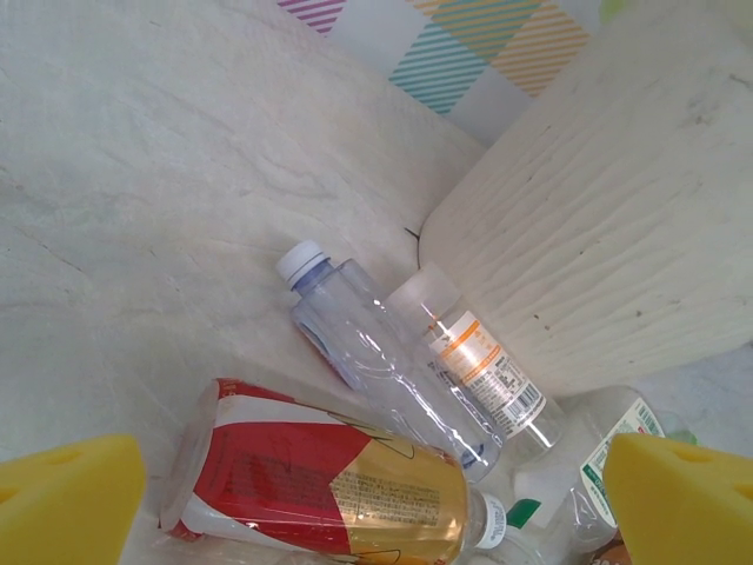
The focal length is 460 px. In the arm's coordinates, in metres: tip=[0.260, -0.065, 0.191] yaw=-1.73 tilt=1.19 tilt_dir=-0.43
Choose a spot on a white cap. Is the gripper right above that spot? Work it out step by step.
White cap: at (302, 261)
Going straight down, the gripper lands at: (194, 544)
Error right in the image ~ 0.034 m
Error up in the image ~ 0.160 m
Image right, in the arm's axes = (cos(yaw), sin(yaw)) = (cos(-1.73), sin(-1.73)) = (-0.159, -0.987)
Image up, in the arm's axes = (-sin(yaw), cos(yaw)) = (0.987, -0.159)
Move = error right * image right + error up * image up = 0.034 * (-0.159, -0.987) + 0.160 * (0.987, -0.159) = (0.153, -0.059) m
Target = tip + move = (0.260, -0.065) + (0.153, -0.059) = (0.413, -0.124) m
Distance to move = sqrt(0.153**2 + (-0.059)**2) = 0.164 m
Lined up (within 0.02 m)? 0.164 >= 0.02, so no
